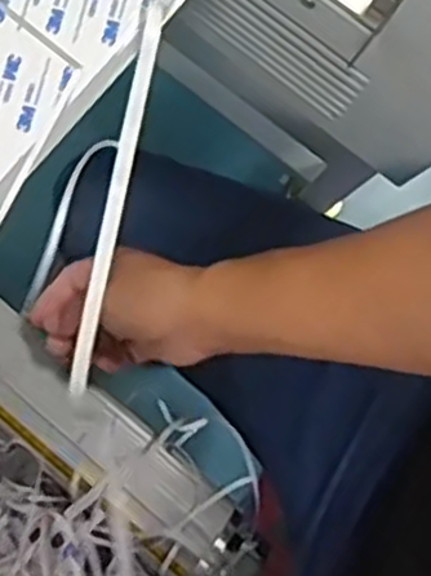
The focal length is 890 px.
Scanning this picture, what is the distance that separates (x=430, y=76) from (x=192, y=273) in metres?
0.189

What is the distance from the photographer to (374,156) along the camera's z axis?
599mm

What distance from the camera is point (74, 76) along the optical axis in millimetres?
414

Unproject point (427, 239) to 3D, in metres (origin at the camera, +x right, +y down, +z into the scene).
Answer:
(0.102, -0.024, 0.447)

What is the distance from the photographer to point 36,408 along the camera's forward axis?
0.625 meters

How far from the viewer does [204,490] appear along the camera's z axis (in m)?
0.648

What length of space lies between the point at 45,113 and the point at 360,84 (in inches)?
7.67

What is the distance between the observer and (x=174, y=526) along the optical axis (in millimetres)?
623

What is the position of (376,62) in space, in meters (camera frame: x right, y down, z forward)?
(0.084, -0.119, 0.472)

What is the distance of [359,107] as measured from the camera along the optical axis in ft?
1.774

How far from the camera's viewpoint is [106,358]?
0.615m

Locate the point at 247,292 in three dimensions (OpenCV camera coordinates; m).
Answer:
(0.017, 0.002, 0.524)

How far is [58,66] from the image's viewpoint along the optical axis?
41.3cm

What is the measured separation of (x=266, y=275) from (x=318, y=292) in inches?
1.43

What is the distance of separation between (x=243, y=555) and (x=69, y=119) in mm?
359

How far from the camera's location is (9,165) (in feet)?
1.320
